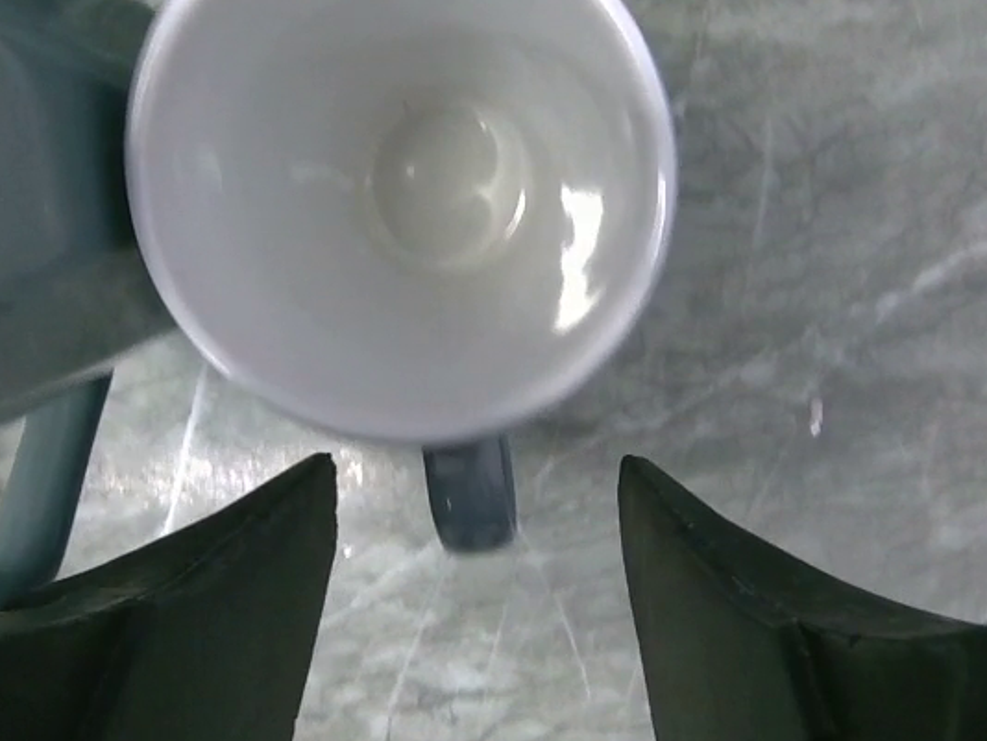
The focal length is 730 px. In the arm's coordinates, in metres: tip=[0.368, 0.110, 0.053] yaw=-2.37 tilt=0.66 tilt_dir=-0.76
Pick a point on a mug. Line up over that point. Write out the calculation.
Mug: at (403, 157)
Spot straight below the gripper: (475, 474)
Error right in the image: about -0.019 m
Error up in the image: about 0.066 m
Image right, in the arm's axes = (cos(yaw), sin(yaw)) = (cos(-2.37), sin(-2.37)) = (-0.717, -0.697)
Image up, in the arm's axes = (-sin(yaw), cos(yaw)) = (0.697, -0.717)
Move = error right * image right + error up * image up = -0.019 * (-0.717, -0.697) + 0.066 * (0.697, -0.717) = (0.060, -0.034) m
Goal = tip + move = (0.368, 0.110) + (0.060, -0.034) = (0.428, 0.076) m
Distance to move = sqrt(0.060^2 + (-0.034)^2) = 0.069 m
Lined up before moving (within 0.02 m)? 0.069 >= 0.02, so no
